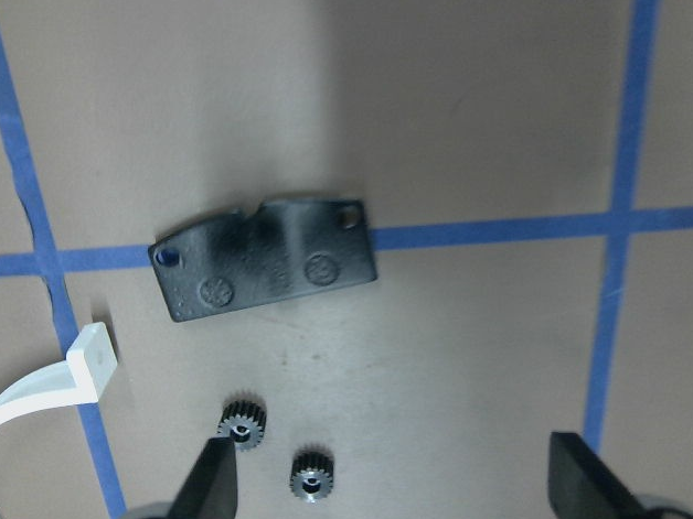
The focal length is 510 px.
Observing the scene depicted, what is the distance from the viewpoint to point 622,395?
246 millimetres

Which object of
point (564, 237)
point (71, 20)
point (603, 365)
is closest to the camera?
point (71, 20)

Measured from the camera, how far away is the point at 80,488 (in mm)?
257

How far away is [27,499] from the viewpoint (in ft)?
0.851

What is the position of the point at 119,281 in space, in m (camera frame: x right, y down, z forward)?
(-0.098, 0.010, 0.221)

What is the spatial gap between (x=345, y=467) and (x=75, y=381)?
13.2 centimetres

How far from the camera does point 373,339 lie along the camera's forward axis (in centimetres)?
23.3

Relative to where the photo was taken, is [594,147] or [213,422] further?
[213,422]

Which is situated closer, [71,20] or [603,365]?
[71,20]

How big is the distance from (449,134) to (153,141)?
116 millimetres

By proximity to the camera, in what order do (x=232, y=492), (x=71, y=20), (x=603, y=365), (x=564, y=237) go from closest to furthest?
(x=232, y=492), (x=71, y=20), (x=564, y=237), (x=603, y=365)

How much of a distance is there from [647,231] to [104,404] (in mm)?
257

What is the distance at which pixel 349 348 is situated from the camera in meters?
0.234

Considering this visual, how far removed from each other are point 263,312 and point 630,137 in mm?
169

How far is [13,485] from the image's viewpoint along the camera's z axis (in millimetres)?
256

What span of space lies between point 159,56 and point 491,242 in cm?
15.1

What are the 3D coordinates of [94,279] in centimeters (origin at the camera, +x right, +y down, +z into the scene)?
(-10.8, 0.9, 22.0)

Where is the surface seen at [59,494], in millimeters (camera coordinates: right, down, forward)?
(-146, 119, 258)

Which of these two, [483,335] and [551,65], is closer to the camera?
[551,65]

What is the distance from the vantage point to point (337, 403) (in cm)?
24.4

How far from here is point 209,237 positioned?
8.07 inches

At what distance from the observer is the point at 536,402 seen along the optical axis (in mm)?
246

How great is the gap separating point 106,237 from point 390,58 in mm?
136
